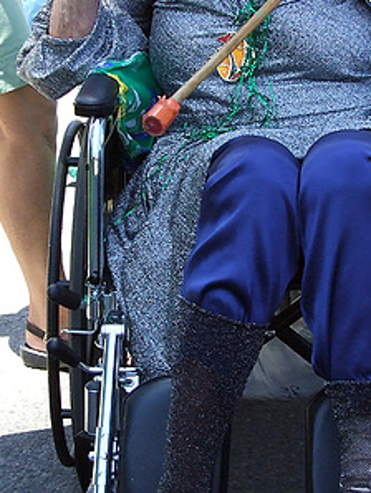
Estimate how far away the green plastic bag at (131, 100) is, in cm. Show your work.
Edge pixels: (107, 60), (142, 157)
Actual size ≈ 21.0 cm
Size in pixels = √((142 − 107)² + (157 − 60)²) = 103 px
Focal length ≈ 1280 px
Distance from the camera = focal length × actual size / size in pixels = 1280 × 21.0 / 103 = 261.0 cm
